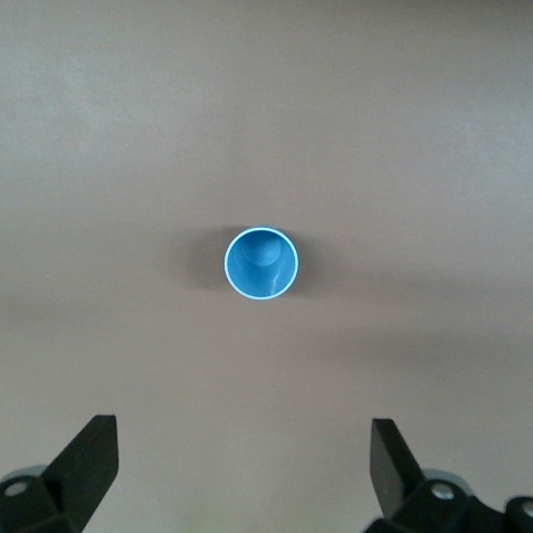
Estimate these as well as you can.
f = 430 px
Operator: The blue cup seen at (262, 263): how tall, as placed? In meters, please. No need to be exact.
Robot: 0.08 metres
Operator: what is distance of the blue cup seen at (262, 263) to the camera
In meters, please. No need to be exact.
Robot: 0.56 metres
